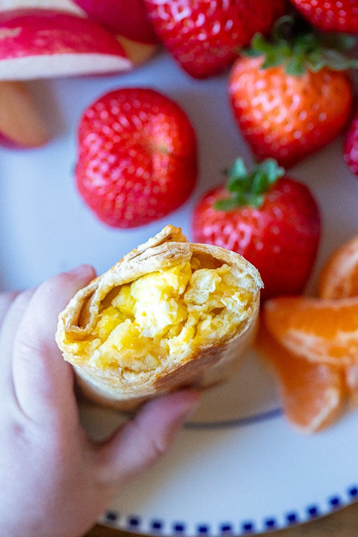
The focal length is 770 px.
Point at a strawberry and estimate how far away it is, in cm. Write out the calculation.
Position in the image: (263, 224)
Endpoints: (219, 186), (310, 271)
Size in pixels = √((310 - 219)² + (271 - 186)²) = 125 px
True size ≈ 4.0 cm
Distance = focal length · true size / size in pixels = 770 · 4.0 / 125 = 24.6 cm
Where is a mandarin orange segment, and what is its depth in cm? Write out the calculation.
Position in the image: (302, 385)
Endpoints: (258, 330), (331, 422)
Size in pixels = √((331 - 258)² + (422 - 330)²) = 117 px
True size ≈ 3.9 cm
Distance = focal length · true size / size in pixels = 770 · 3.9 / 117 = 25.7 cm
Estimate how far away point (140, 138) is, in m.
0.246
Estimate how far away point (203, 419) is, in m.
0.262
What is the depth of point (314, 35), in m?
0.246
